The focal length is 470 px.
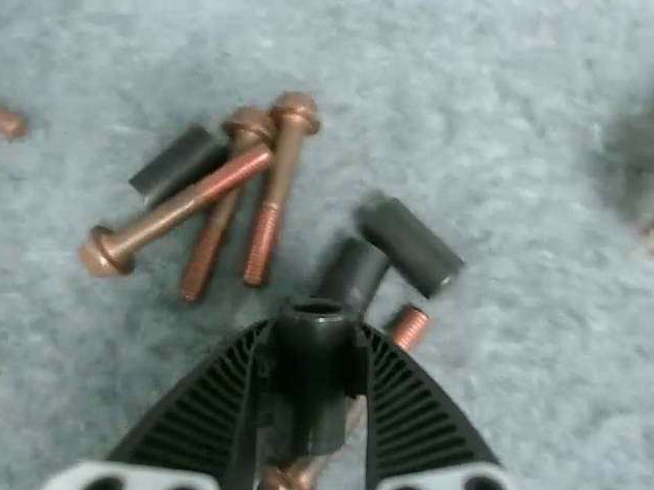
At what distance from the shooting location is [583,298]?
156 millimetres

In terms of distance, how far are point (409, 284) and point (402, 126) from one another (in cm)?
6.3

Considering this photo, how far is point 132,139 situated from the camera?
0.183 m

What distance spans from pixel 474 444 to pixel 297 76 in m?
0.154

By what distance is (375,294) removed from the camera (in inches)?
6.24

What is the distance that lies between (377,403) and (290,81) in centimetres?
13.9

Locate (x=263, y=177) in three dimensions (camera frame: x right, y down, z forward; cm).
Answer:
(-2.3, -2.5, 17.4)

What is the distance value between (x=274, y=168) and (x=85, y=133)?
0.257 feet

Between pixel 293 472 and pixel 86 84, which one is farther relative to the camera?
pixel 86 84

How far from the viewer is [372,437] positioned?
0.087 meters

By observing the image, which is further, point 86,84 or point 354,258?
point 86,84

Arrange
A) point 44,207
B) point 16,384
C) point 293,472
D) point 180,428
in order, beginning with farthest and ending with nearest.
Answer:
point 44,207 → point 16,384 → point 293,472 → point 180,428

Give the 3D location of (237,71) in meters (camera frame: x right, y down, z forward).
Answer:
(-0.036, -0.071, 0.192)

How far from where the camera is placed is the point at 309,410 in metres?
0.114

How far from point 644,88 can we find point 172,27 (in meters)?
0.194

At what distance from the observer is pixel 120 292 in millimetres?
163

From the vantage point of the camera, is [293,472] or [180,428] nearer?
[180,428]

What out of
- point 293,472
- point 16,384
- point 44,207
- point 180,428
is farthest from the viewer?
point 44,207

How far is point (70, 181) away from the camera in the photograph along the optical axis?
0.177 metres

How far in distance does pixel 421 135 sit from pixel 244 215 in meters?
0.074

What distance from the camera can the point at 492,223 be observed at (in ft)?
0.543

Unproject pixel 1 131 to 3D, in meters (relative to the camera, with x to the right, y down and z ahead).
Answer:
(-0.123, -0.043, 0.180)

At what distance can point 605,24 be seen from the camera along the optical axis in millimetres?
193
